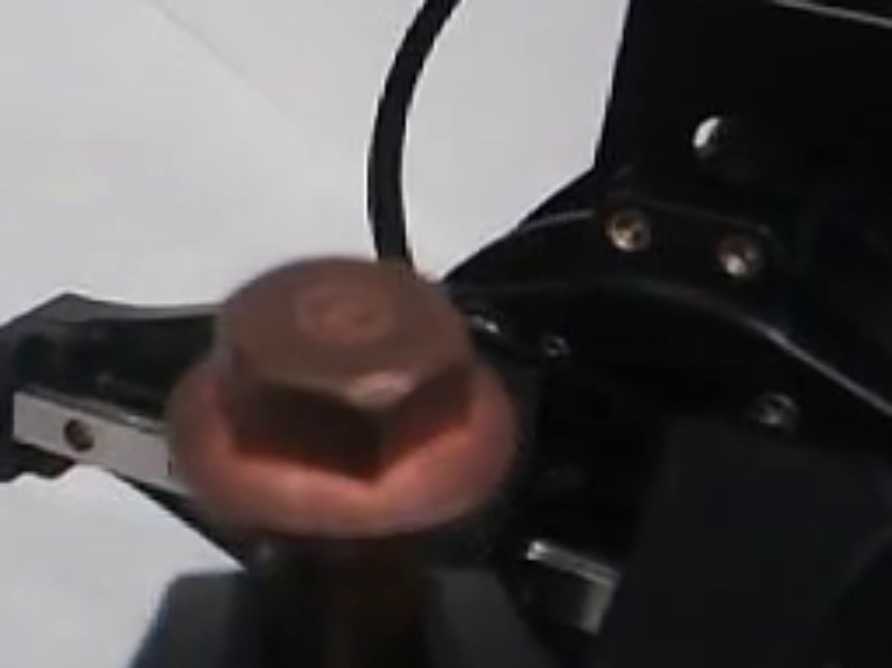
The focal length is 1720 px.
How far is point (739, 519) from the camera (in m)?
0.163
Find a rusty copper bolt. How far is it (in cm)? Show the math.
Location: (337, 414)
Opposite edges: (173, 400), (508, 400)
Apparent size = 508 − 173 = 335 px
Real size ≈ 1.9 cm
Depth = focal length × real size / apparent size = 1720 × 1.9 / 335 = 9.8 cm
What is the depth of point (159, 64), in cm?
75.2
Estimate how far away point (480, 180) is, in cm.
77.1
